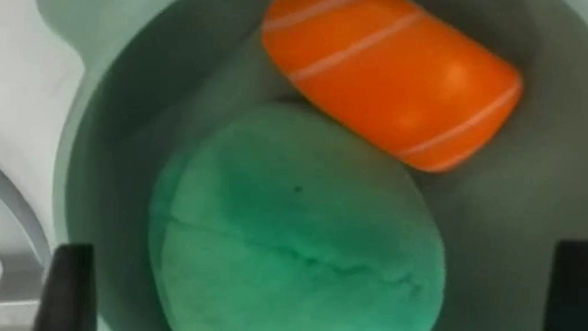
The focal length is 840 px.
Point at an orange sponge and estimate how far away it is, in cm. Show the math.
Position in the image: (388, 69)
Endpoints: (348, 126), (421, 9)
Span in the image = √((421 - 348)² + (126 - 9)²) = 138 px
Real span ≈ 2.7 cm
Distance = focal length × real span / span in the image = 840 × 2.7 / 138 = 16.4 cm
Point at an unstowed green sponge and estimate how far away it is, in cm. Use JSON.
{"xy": [292, 228], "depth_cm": 16.0}
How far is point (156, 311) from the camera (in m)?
0.199
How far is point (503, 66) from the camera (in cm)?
17.0
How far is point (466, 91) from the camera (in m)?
0.167
